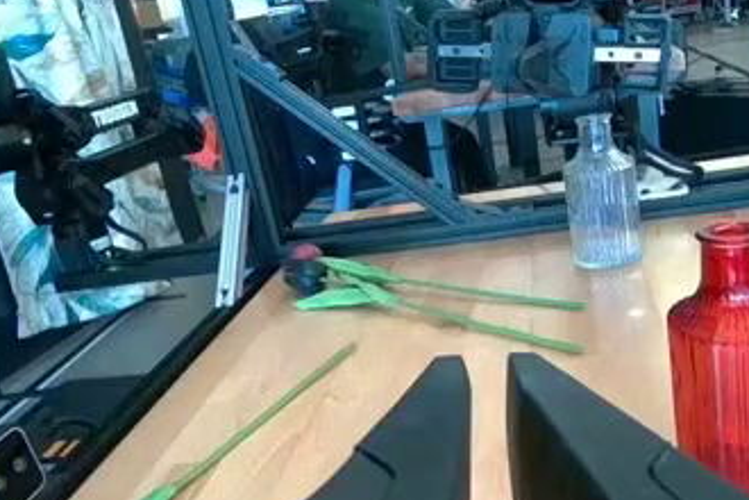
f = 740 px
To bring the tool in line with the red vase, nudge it right.
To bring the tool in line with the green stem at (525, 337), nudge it right.
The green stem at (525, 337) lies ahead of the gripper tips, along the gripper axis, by 38 cm.
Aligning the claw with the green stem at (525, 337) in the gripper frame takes 8 cm right and 18 cm down.
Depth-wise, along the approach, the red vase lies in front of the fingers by 18 cm.
